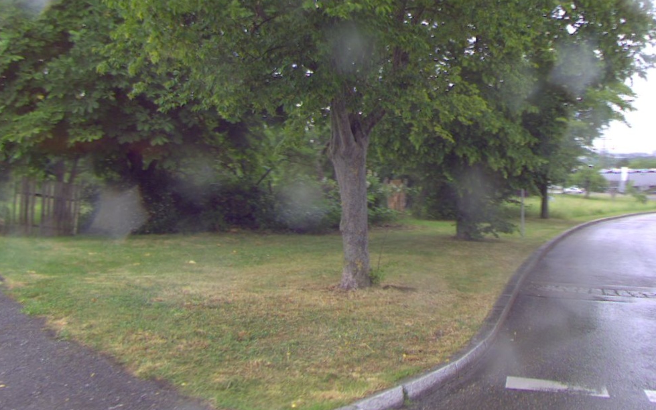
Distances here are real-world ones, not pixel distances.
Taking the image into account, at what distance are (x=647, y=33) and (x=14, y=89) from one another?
1419cm

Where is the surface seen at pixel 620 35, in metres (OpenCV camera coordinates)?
(5.92, -3.28, 12.81)

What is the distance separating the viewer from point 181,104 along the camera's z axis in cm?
1413

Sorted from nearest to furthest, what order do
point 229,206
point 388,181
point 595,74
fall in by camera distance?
point 595,74 → point 229,206 → point 388,181

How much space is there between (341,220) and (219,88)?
3083mm

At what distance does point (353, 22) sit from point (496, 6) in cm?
142

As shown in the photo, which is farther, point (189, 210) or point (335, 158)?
point (189, 210)

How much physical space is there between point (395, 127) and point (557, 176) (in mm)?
20438

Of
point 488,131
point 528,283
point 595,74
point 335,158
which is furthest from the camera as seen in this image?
point 595,74

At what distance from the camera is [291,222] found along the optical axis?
17299mm

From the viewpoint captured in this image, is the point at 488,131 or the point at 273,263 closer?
the point at 273,263

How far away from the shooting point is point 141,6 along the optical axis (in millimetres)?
4840

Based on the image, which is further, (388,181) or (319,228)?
(388,181)

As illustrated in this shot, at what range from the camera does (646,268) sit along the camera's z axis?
1102 centimetres

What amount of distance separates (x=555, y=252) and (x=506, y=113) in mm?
3191

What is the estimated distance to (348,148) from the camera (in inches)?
323

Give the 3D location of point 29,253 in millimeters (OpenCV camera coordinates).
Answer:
(-3877, 604, 8961)

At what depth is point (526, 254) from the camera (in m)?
11.8

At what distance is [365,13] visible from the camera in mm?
5499

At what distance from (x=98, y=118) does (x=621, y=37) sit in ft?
34.4

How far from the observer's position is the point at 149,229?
13817 millimetres

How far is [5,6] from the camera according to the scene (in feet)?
41.2

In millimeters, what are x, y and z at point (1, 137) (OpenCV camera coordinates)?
(-6914, -1401, 14463)
